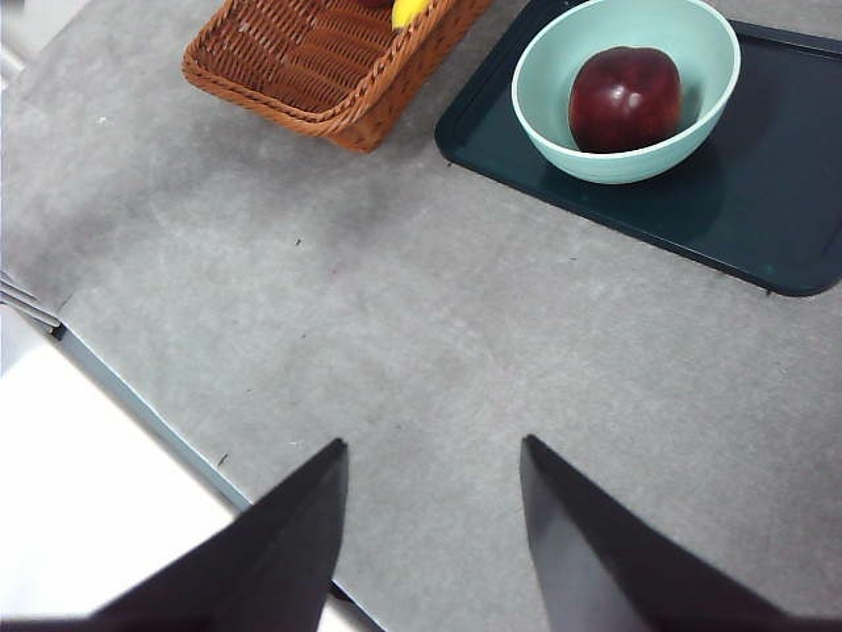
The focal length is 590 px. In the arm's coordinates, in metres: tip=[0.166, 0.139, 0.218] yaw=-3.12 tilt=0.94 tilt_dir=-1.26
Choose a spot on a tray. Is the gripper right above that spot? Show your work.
Tray: pixel (762, 198)
Going straight down, the gripper lands at: (577, 568)
Gap right in the picture ≈ 0.123 m
Gap up in the picture ≈ 0.184 m
Picture right, in the arm's axes = (cos(yaw), sin(yaw)) = (cos(-3.12), sin(-3.12)) = (-1.000, -0.022)
Picture up, in the arm's axes = (-sin(yaw), cos(yaw)) = (0.022, -1.000)
Move = gap right * picture right + gap up * picture up = 0.123 * (-1.000, -0.022) + 0.184 * (0.022, -1.000) = (-0.119, -0.187) m
Goal = tip + move = (0.166, 0.139) + (-0.119, -0.187) = (0.047, -0.048) m
Distance to move = sqrt((-0.119)^2 + (-0.187)^2) = 0.222 m
Lined up (within 0.02 m)? 0.222 >= 0.02, so no
